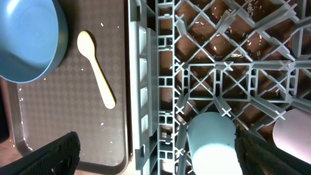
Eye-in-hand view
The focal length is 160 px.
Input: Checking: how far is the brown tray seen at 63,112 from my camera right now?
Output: approx. 34.5cm
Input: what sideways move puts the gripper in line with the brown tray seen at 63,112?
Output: left by 20.0cm
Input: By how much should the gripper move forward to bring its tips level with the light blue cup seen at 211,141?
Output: approx. 6.5cm
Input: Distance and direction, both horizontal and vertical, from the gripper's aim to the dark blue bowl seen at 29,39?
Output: left by 27.3cm / up by 2.4cm
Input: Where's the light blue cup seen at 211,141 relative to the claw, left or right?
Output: right
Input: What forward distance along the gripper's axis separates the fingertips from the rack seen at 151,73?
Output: approx. 15.5cm
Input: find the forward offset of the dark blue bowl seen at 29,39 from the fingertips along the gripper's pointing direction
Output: approx. 27.7cm
